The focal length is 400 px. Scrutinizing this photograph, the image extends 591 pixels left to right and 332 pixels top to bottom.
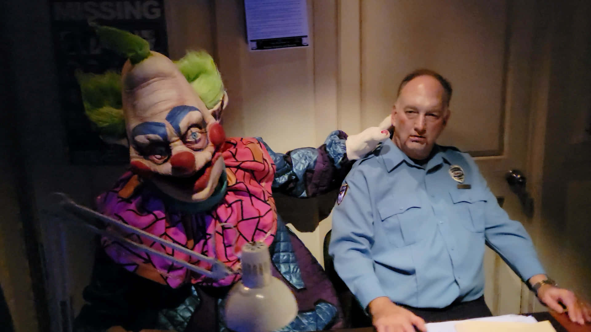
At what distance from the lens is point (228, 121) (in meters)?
1.28

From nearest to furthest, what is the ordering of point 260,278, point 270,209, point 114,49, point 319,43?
1. point 260,278
2. point 114,49
3. point 270,209
4. point 319,43

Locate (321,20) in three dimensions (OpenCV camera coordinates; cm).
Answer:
(8, -45, 125)

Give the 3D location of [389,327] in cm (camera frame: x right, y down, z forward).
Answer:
(19, 33, 83)

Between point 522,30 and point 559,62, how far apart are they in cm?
17

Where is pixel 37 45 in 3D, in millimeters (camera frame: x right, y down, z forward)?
(-670, -315, 1051)

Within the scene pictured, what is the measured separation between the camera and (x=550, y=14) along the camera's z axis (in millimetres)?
1312

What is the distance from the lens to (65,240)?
0.72 metres

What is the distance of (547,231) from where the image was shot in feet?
4.78

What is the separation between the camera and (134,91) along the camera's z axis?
897mm

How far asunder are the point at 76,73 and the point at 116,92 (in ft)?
0.51

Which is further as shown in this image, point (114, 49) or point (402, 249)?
point (402, 249)

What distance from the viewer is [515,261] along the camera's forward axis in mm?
1102

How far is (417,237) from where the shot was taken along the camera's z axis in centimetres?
110

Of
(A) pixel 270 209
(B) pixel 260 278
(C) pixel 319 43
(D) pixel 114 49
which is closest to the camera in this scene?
(B) pixel 260 278

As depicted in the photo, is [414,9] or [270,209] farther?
[414,9]

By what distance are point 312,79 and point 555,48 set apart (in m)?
0.81

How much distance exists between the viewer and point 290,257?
1.11 m

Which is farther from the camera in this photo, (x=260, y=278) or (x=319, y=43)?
(x=319, y=43)

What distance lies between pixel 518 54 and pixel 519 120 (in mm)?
219

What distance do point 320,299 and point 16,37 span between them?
1.02m

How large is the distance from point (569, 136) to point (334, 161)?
856 millimetres

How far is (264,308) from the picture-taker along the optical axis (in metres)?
0.53
